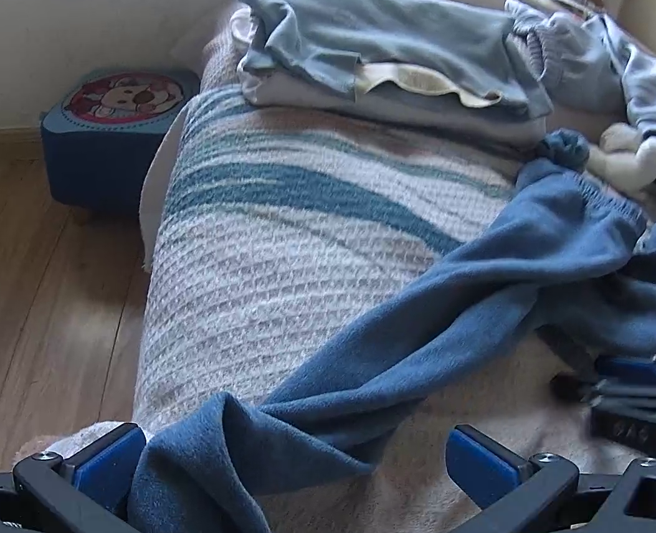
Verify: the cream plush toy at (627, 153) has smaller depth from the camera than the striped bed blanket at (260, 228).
no

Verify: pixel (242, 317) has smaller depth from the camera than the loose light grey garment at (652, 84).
yes

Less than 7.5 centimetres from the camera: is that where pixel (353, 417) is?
no

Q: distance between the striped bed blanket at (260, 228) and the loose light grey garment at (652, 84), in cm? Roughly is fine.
approximately 57 centimetres

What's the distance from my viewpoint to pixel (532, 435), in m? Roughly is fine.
approximately 0.22 metres

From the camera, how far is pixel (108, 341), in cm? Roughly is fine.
approximately 63 centimetres

